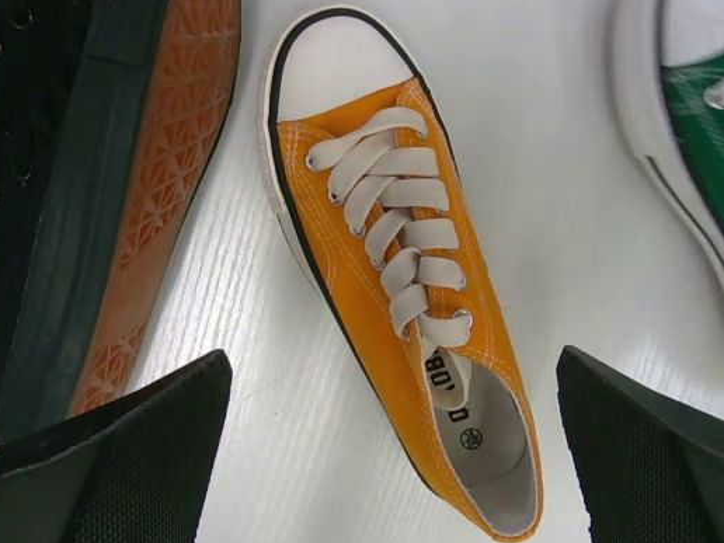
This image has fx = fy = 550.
Width of the orange shoe located at (364, 187) greater than 40 millimeters?
a: No b: Yes

b

What would a ruler say the orange shoe located at (364, 187) is, lengthwise?
a: 229 millimeters b: 94 millimeters c: 146 millimeters

a

What's nearer the camera in this picture, the orange shoe located at (364, 187) or the dark shoe located at (89, 63)?
a: the dark shoe b: the orange shoe

a

